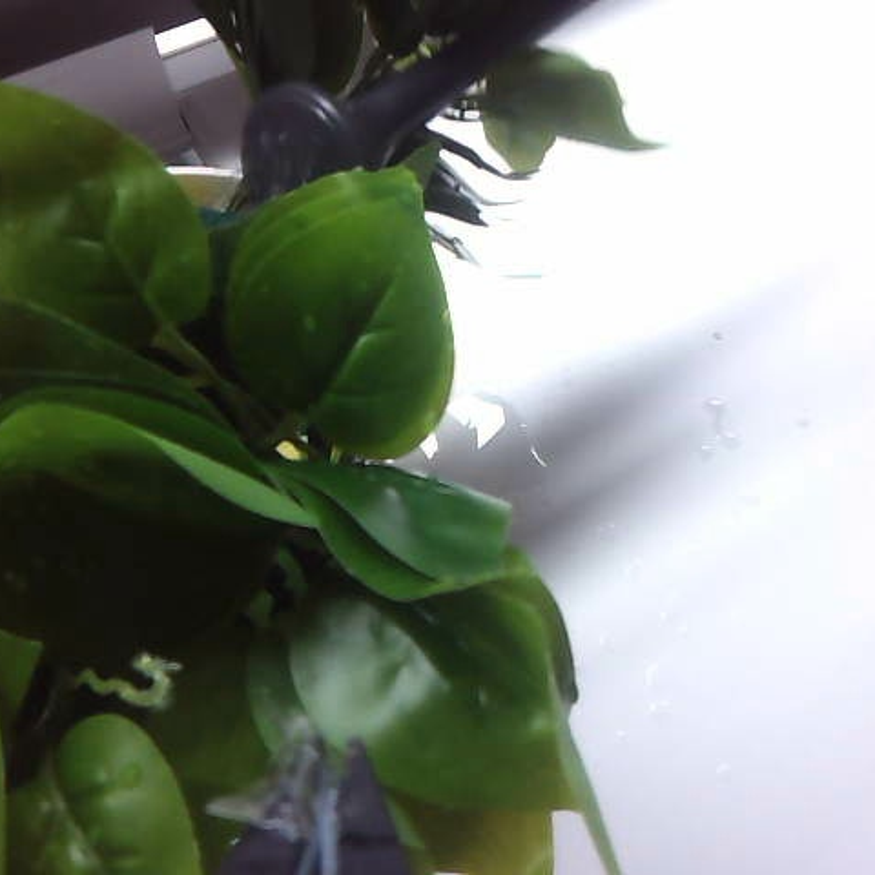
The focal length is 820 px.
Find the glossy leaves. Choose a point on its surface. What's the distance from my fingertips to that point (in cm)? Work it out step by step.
Where the fingertips would meet: at (330, 771), depth ≈ 9.5 cm
Glossy leaves: at (343, 310), depth ≈ 15.0 cm
Forward = object depth - fingertip depth = 15.0 - 9.5 = 5.5 cm
Right of the fingertips ≈ -0.3 cm
Down from the fingertips ≈ -6.1 cm
Straight-line distance = sqrt(forward^2 + right^2 + down^2) = sqrt(5.5^2 + (-0.3)^2 + (-6.1)^2) = 8.2 cm
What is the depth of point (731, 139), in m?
0.500
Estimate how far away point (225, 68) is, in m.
0.523
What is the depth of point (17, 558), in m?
0.123
